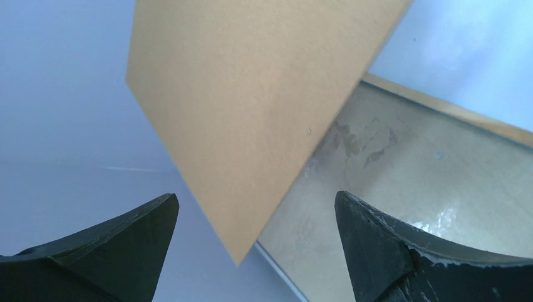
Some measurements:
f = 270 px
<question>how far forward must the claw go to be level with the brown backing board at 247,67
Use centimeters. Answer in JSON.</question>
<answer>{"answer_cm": 15.6}</answer>
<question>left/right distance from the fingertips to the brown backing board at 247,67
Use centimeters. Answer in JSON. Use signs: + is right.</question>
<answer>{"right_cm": -1.5}</answer>
